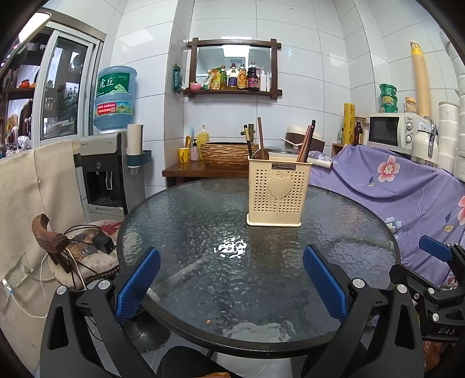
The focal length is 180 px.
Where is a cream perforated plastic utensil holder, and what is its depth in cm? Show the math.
Pixel: (278, 183)
Endpoints: (248, 191), (306, 192)
Apparent size = √((306 − 248)² + (192 − 191)²) = 58 px
Real size ≈ 13.1 cm
Distance = focal length × real size ÷ apparent size = 180 × 13.1 ÷ 58 = 40.7 cm
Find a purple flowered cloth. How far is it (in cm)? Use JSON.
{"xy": [360, 172], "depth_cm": 88.0}
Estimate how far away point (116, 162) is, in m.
0.780
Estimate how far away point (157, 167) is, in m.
1.068
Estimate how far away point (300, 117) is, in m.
1.308
